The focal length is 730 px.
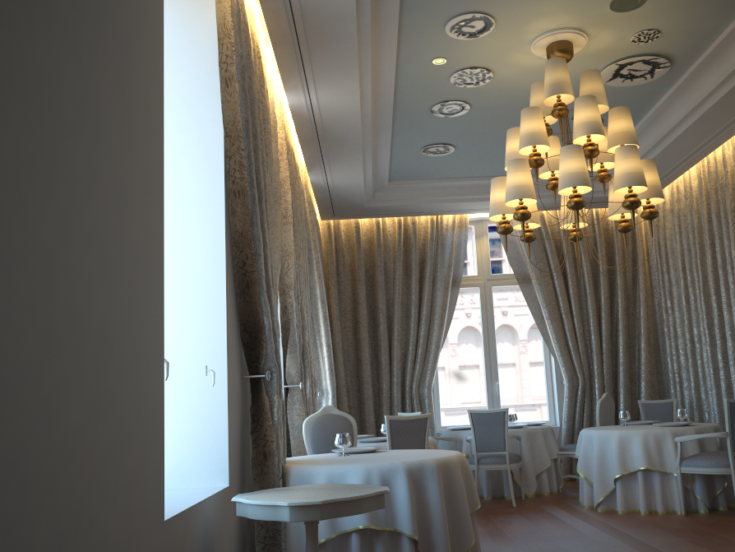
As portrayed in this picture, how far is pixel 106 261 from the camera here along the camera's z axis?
253cm

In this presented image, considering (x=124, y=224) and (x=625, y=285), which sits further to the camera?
(x=625, y=285)

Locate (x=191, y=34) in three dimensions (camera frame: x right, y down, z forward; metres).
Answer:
(-1.17, -1.60, 4.91)

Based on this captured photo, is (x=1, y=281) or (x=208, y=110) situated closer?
(x=1, y=281)

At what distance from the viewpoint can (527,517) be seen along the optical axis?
7354mm

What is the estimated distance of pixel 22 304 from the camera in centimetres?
190

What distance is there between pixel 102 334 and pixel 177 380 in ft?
6.94

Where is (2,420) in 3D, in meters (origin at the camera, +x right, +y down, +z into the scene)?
(-0.88, 0.35, 1.77)

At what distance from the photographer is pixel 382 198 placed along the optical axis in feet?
34.4

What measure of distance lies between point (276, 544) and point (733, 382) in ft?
21.2

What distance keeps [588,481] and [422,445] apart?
2218 millimetres

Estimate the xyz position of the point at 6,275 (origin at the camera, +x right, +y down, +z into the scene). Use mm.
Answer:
(-893, -2, 1831)

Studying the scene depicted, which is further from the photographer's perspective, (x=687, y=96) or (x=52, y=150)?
(x=687, y=96)

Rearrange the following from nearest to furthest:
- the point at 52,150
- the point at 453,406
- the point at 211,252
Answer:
the point at 52,150 → the point at 211,252 → the point at 453,406

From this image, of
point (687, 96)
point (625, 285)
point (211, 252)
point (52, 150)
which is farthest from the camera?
point (625, 285)

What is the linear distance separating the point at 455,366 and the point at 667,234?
26.4 feet

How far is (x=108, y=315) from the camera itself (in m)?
2.51

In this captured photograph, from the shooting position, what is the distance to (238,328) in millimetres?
4942

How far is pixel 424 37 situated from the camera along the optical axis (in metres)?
6.33

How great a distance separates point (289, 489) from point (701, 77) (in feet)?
19.1

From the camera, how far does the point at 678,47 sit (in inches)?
263

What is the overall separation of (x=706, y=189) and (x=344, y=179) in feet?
15.3

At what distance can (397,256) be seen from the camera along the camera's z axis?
36.5 ft
